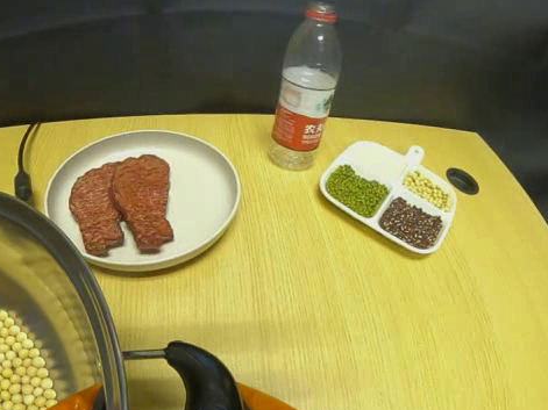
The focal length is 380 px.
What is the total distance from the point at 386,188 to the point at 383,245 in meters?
0.089

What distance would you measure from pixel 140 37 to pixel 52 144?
0.209 m

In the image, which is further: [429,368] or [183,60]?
[183,60]

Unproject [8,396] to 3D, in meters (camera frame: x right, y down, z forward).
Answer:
(-0.127, 0.111, 0.129)

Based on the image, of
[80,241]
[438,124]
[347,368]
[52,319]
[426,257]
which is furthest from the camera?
[438,124]

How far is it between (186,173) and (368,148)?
249mm

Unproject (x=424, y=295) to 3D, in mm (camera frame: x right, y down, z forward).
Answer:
(161, 98, 358)

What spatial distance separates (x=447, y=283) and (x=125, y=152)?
0.413m

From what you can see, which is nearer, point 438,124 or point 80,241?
point 80,241

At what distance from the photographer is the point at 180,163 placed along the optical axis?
0.434 metres

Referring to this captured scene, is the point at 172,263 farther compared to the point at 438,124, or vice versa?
the point at 438,124

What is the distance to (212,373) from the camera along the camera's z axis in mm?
112

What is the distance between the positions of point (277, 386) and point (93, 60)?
0.494 m

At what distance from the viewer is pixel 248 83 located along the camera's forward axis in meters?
0.521

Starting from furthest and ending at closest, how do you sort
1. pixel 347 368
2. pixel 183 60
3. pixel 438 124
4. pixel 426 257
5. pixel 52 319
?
pixel 438 124 > pixel 183 60 > pixel 426 257 > pixel 347 368 > pixel 52 319

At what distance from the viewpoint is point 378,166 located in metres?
0.475

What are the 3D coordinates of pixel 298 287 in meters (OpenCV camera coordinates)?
(0.026, 0.087, 0.348)

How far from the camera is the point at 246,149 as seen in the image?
1.608ft

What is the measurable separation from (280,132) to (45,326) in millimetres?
352

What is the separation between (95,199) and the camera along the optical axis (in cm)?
35.9

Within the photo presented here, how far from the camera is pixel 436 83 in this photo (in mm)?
555

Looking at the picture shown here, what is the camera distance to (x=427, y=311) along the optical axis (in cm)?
34.3

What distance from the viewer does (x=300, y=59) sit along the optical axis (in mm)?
370
